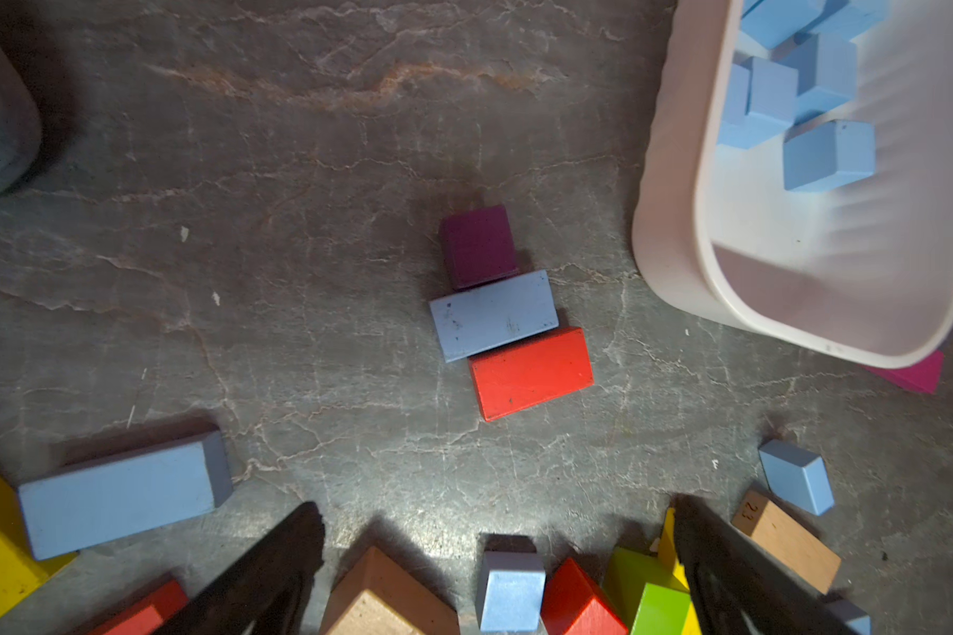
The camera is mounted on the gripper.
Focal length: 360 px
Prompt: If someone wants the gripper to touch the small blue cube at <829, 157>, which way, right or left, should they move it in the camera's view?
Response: right

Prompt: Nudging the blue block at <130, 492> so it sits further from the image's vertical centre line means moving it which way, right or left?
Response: left

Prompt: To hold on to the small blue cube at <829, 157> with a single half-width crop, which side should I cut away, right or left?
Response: left

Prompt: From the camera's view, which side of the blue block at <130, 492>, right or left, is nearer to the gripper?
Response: right

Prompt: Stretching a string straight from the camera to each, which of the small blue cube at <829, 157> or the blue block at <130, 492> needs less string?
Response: the blue block

